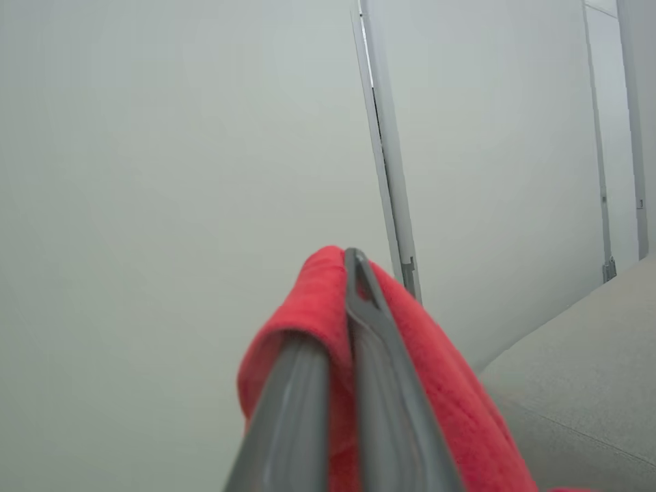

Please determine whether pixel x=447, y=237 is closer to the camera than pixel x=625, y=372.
No.
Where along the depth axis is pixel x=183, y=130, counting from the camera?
About 54 centimeters.
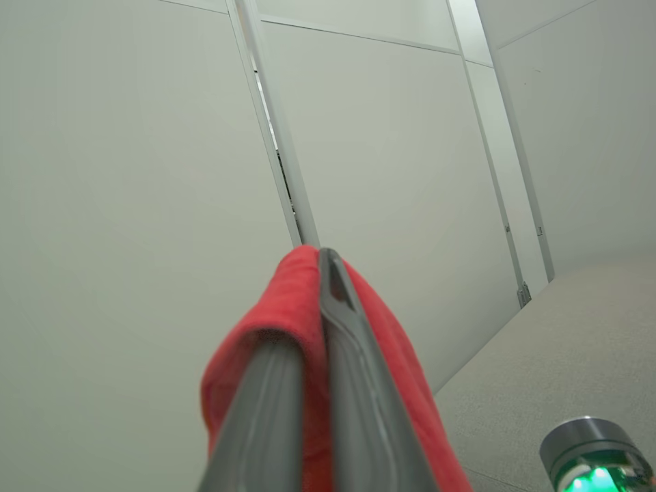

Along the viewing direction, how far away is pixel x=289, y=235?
About 75 centimeters.
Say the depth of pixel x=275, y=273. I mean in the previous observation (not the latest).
About 63 centimeters.
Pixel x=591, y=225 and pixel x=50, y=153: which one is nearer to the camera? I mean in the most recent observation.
Pixel x=50, y=153.
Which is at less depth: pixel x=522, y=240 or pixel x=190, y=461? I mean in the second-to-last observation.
Pixel x=190, y=461.
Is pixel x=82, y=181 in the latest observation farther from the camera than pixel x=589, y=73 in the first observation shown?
No.
